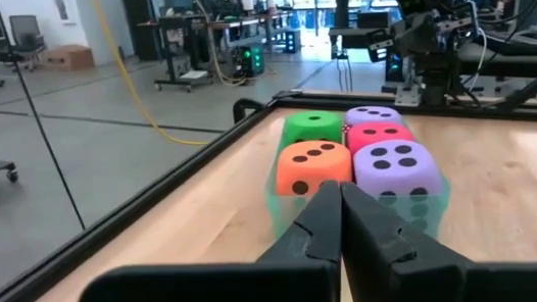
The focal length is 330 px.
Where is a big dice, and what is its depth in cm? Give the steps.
Position in the image: (312, 160)
Endpoints: (277, 168), (351, 168)
Apparent span = 351 - 277 = 74 px
True span ~ 7.9 cm
Depth = focal length * true span / apparent span = 330 * 7.9 / 74 = 35.2 cm
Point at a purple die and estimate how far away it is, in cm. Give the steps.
Position in the image: (362, 114)
Endpoints: (345, 117), (398, 113)
Apparent span = sqrt((398 - 345)**2 + (117 - 113)**2) = 53 px
True span ~ 7.8 cm
Depth = focal length * true span / apparent span = 330 * 7.8 / 53 = 48.6 cm
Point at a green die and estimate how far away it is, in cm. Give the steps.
Position in the image: (310, 126)
Endpoints: (284, 128), (341, 126)
Apparent span = sqrt((341 - 284)**2 + (128 - 126)**2) = 57 px
True span ~ 8.1 cm
Depth = focal length * true span / apparent span = 330 * 8.1 / 57 = 46.9 cm
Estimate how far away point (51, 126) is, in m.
3.344
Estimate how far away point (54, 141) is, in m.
2.960
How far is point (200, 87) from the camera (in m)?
4.637
